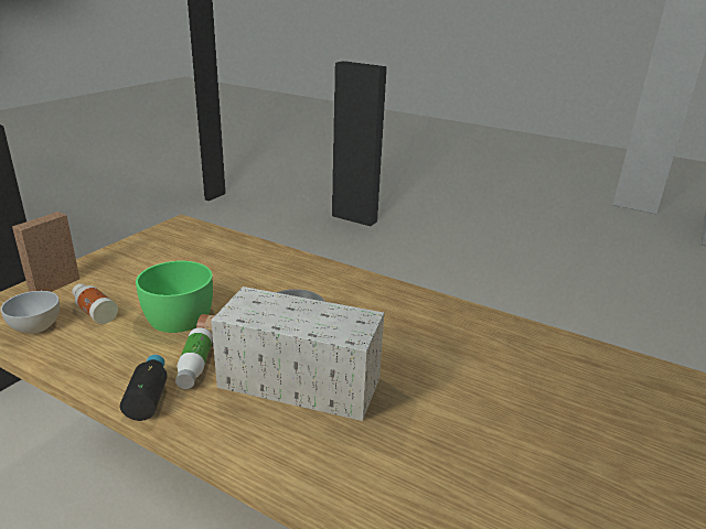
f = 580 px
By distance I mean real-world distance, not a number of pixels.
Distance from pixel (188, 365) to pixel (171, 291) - 27.6 centimetres
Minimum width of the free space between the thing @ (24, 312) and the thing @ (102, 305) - 3.3 centimetres
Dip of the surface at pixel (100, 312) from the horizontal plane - 89°
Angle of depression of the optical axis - 27°
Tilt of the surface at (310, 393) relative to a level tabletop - 90°
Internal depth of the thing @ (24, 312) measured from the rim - 4.7 centimetres
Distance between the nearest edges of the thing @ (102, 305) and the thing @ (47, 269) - 7.8 centimetres
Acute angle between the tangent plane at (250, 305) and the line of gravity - 90°
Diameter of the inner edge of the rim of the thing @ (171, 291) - 13.3 centimetres
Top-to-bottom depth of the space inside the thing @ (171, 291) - 8.4 centimetres
